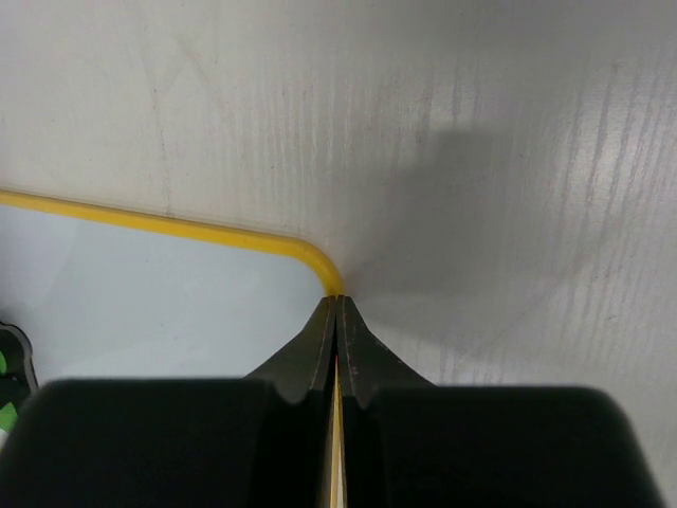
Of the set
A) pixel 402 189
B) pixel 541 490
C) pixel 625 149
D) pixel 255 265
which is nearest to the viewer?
pixel 541 490

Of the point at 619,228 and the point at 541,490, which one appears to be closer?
the point at 541,490

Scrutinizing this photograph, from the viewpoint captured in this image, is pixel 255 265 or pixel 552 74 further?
pixel 255 265

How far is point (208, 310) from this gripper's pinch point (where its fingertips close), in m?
0.065

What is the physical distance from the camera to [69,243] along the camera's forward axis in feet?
0.659

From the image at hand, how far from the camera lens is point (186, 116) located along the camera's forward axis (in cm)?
15.0

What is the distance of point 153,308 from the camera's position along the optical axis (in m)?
0.194

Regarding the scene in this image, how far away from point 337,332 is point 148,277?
11.6 cm

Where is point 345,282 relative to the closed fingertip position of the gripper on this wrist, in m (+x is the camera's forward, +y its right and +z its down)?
(0.000, 0.003, -0.009)

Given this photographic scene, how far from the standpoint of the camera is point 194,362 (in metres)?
0.198

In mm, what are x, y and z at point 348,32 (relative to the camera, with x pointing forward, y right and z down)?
(120, 3, -67)

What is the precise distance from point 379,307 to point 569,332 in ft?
0.201

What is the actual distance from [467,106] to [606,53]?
0.112ft

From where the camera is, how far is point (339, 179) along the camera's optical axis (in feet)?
0.449

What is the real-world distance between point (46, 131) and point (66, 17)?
5.1 cm

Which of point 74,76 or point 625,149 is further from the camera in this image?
point 74,76

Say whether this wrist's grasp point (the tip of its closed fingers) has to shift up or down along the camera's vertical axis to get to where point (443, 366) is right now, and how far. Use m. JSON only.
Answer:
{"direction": "down", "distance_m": 0.021}

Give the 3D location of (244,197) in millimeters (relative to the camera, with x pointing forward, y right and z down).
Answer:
(153, -35, -23)

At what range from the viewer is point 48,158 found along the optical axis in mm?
187

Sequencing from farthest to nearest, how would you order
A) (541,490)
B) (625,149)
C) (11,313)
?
(11,313) > (625,149) > (541,490)

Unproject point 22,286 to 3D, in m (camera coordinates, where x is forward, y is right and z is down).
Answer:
(0.230, -0.179, 0.015)

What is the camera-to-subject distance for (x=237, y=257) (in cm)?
16.3

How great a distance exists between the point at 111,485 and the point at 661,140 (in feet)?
0.426

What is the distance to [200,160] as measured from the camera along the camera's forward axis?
15.5cm

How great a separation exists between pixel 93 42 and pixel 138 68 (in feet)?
0.075

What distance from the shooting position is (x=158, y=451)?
0.030 meters

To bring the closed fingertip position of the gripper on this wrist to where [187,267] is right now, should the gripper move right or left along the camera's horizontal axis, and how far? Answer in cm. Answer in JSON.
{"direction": "left", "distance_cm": 6.3}
